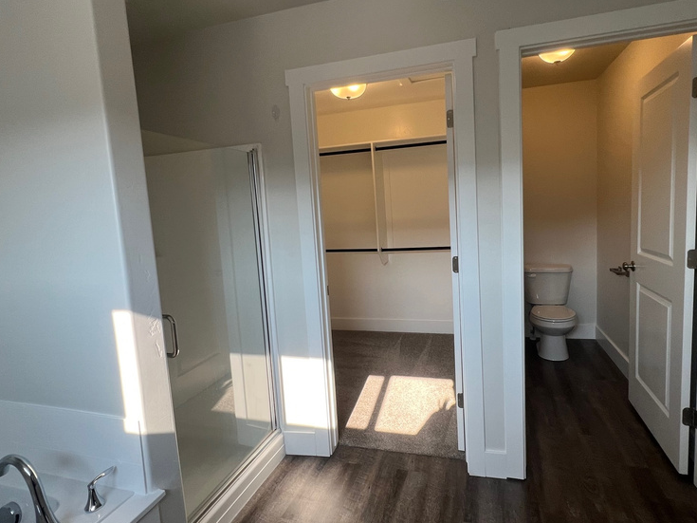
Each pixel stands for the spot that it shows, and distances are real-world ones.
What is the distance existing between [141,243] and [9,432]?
3.12 feet

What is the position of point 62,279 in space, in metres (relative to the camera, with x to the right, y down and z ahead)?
(-0.91, 0.05, 1.29)

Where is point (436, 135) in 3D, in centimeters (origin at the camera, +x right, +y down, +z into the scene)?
(89, -125, 364)

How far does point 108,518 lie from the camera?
121 centimetres

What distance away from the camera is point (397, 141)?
3.73m

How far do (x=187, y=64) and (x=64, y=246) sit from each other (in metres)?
1.37

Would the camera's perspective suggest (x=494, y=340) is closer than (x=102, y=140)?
No

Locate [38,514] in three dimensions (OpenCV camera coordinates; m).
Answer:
(-0.85, 0.70, 1.14)

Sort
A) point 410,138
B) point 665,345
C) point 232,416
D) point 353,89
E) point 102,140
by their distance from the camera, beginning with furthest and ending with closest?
point 410,138 → point 353,89 → point 232,416 → point 665,345 → point 102,140

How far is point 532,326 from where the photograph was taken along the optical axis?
340 cm

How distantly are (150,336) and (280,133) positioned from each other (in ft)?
3.95

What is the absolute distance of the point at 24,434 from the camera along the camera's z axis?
1.48m

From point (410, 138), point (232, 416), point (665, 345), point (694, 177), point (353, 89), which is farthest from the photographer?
point (410, 138)

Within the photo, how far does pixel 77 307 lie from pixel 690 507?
2.54m

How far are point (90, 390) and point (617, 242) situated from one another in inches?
131

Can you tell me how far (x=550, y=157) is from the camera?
337 centimetres

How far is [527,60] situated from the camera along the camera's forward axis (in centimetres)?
270

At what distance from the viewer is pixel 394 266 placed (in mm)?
4119

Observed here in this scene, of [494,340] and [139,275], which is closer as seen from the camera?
[139,275]

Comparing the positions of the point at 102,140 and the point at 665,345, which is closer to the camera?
the point at 102,140

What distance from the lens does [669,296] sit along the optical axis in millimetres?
1728

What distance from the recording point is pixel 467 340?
1.84 metres

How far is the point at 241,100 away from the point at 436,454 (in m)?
2.22
